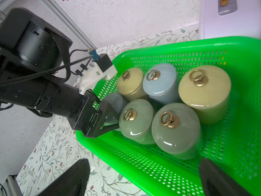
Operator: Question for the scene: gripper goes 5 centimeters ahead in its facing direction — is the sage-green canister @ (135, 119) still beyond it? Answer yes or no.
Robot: Yes
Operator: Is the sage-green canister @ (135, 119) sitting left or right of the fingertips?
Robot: left
